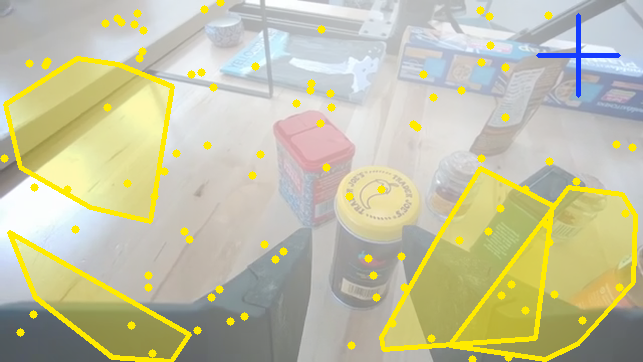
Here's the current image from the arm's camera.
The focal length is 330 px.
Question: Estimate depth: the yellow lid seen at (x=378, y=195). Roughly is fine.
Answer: roughly 19 cm

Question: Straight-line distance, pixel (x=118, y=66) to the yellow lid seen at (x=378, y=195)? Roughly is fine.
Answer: roughly 18 cm

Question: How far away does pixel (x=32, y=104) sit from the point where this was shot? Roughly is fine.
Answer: roughly 17 cm

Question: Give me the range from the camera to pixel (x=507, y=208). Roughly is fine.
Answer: roughly 23 cm

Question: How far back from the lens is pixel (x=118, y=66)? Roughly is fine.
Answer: roughly 20 cm

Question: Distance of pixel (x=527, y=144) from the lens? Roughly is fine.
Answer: roughly 39 cm

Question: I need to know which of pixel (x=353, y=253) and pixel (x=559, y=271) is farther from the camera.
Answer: pixel (x=559, y=271)

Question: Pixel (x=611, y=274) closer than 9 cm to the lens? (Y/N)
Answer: N

